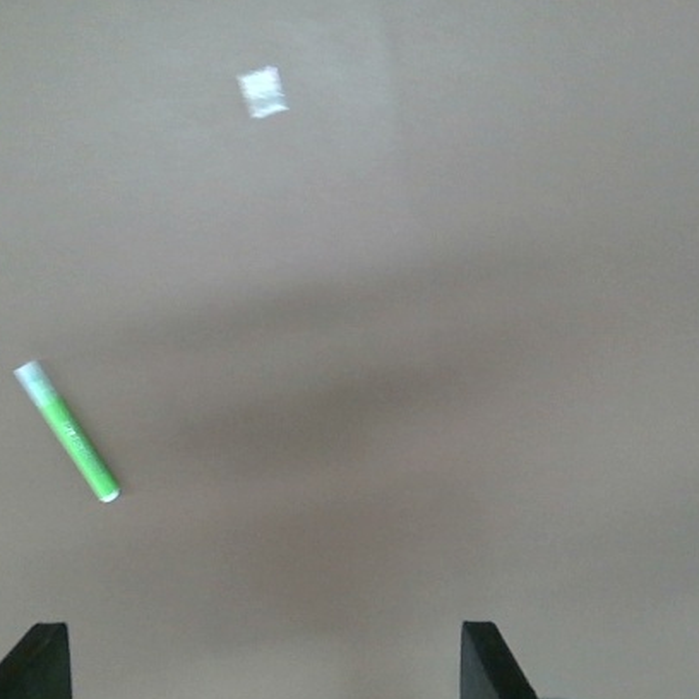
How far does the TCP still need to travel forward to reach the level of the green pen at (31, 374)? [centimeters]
Still 36.6 centimeters.
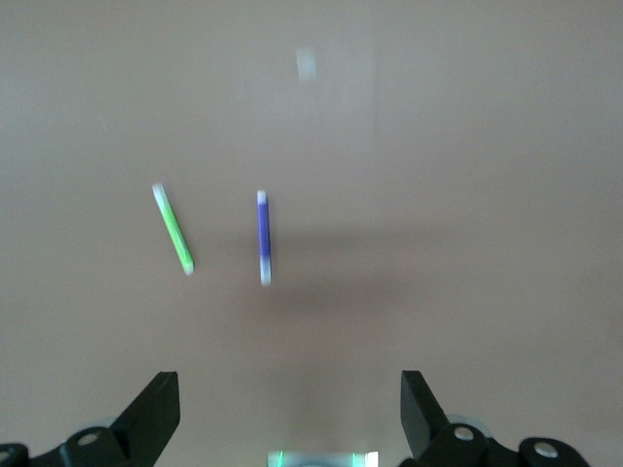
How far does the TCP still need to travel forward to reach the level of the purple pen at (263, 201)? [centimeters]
Still 39.7 centimeters.
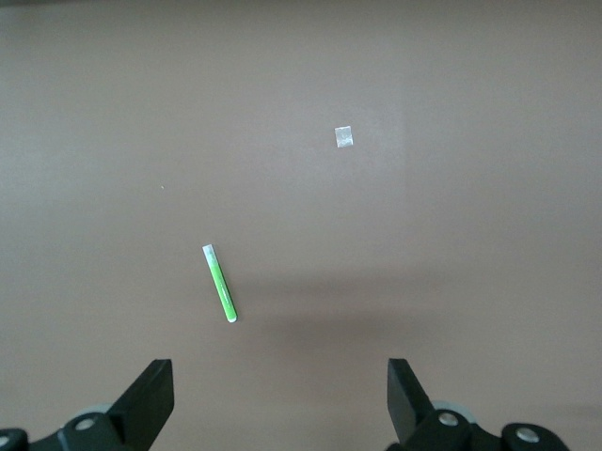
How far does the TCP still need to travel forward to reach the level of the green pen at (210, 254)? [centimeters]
Still 42.3 centimeters.
